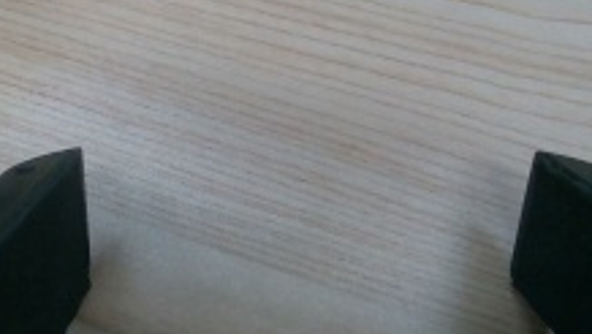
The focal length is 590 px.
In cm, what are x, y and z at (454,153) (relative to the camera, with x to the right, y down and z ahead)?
(3.0, -0.3, 11.7)

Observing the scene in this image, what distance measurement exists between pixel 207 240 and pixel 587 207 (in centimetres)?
5.9

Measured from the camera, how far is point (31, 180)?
74mm

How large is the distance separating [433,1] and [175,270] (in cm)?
8.3

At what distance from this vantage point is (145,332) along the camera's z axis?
9.6 cm

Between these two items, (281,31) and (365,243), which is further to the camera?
(281,31)

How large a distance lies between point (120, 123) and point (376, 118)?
0.051 meters

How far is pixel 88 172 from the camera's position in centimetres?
10.9

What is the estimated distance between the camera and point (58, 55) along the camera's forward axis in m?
0.121

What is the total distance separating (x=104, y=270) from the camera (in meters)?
0.100

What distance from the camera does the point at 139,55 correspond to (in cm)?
12.2

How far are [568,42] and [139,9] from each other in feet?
0.306

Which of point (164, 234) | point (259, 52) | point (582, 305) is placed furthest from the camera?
point (259, 52)

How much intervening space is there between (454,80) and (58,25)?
0.086 metres

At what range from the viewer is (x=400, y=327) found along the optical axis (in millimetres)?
100

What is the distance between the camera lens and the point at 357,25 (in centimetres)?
13.0

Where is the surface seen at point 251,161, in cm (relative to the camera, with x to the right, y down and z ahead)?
(-0.9, -0.1, 11.2)

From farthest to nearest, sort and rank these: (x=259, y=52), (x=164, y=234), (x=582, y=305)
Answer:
(x=259, y=52) > (x=164, y=234) > (x=582, y=305)

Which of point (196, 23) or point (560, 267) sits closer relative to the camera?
point (560, 267)

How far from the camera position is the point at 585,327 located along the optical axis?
3.12 inches

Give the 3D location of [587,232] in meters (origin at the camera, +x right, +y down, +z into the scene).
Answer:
(0.037, 0.008, 0.078)

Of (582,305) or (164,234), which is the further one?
(164,234)

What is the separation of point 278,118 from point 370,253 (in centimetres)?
3.2
